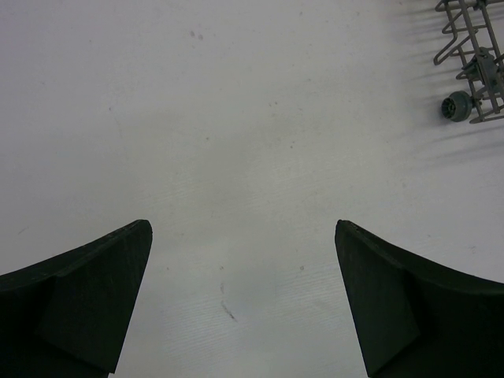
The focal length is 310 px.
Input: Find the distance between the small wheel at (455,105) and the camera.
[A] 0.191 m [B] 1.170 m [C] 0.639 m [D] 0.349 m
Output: D
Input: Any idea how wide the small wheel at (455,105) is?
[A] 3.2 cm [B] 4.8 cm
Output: A
